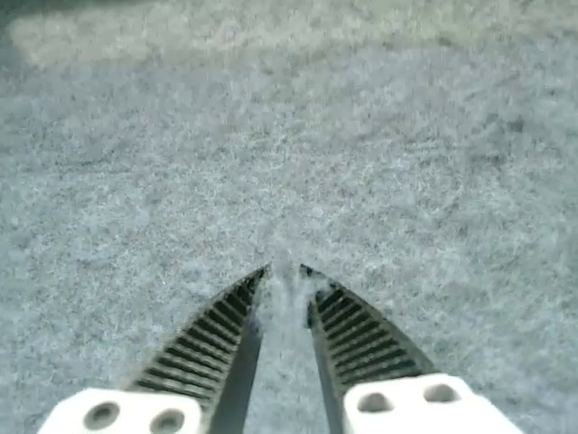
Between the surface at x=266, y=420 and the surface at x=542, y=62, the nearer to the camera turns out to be the surface at x=266, y=420.
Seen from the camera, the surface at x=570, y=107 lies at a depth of 8.5 inches.
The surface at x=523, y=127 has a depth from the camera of 8.5 inches.
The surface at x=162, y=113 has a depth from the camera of 9.7 inches.
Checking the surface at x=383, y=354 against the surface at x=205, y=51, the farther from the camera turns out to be the surface at x=205, y=51.
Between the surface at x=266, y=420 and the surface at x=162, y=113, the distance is 7.1 inches.
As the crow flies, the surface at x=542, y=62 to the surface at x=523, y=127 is 1.7 inches.
